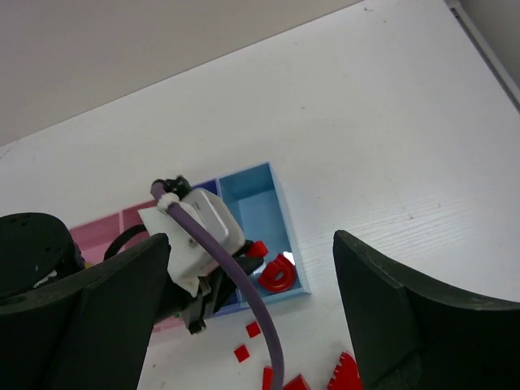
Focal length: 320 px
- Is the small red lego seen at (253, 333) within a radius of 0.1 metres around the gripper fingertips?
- No
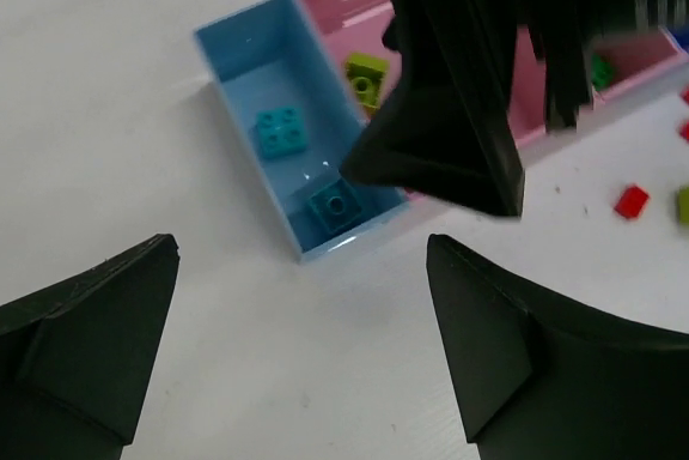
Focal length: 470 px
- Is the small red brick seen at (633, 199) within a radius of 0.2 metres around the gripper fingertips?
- No
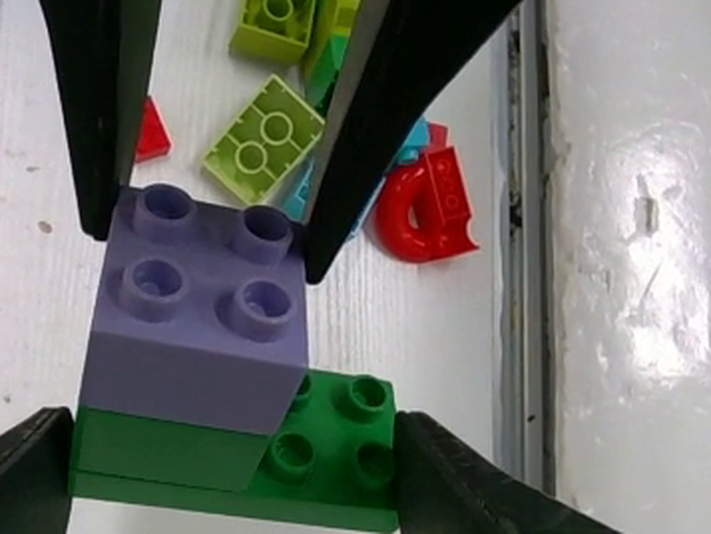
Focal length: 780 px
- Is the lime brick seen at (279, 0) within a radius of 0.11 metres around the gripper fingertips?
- No
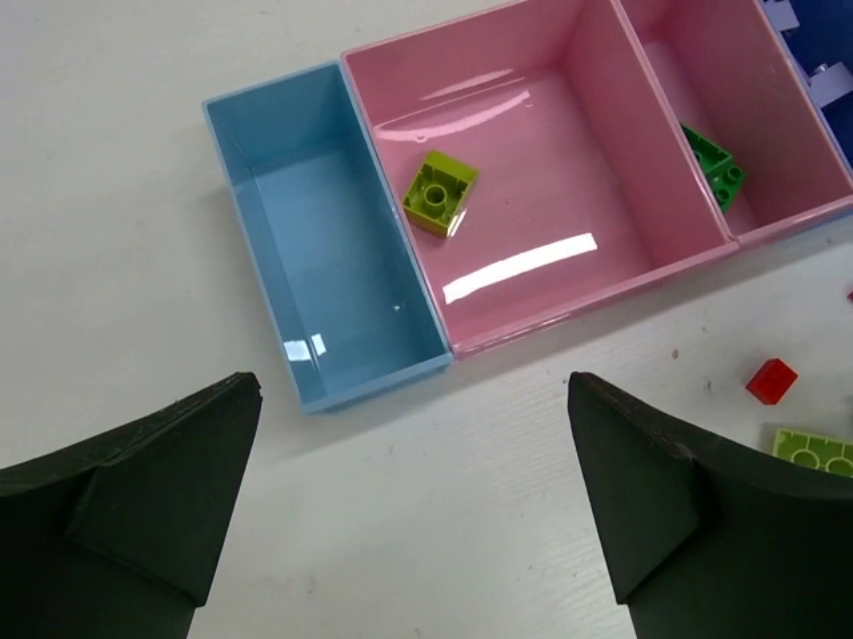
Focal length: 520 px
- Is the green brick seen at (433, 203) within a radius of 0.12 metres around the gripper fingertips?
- No
